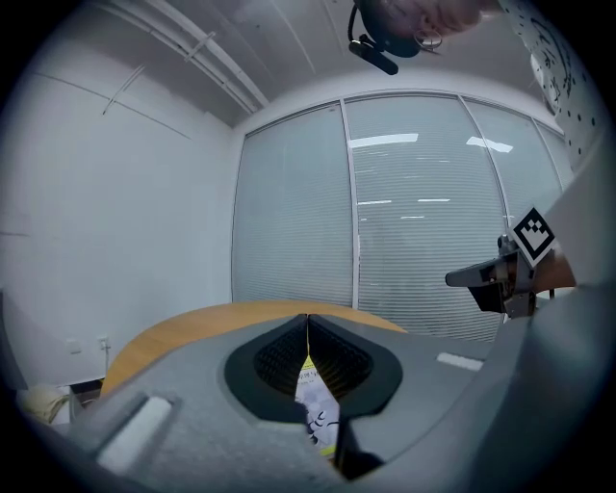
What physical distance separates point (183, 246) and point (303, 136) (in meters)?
1.425

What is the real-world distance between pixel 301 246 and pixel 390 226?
597 mm

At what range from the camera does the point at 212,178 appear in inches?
51.45

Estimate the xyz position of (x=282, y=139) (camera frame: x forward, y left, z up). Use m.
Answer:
(1.196, 0.243, 1.003)

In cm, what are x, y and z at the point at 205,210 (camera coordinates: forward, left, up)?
(124.4, 101.2, 33.7)

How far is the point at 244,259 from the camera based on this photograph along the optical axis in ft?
4.023

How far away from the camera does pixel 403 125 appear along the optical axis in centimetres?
79.3

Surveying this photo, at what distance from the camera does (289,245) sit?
1065mm

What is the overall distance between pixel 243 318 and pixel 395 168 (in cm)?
124.3

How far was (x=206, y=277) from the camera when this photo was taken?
1200 mm

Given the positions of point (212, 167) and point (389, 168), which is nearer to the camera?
point (389, 168)

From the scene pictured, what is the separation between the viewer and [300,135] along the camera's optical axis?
3.679 feet

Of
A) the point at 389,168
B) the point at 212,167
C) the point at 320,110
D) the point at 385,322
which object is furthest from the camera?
the point at 212,167

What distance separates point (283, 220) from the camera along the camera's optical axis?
3.620 ft

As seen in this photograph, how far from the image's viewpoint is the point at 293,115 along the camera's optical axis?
1175 millimetres

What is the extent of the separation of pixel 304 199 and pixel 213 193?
3.384ft

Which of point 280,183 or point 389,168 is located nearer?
point 389,168

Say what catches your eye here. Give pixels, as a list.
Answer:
- book (317, 419)
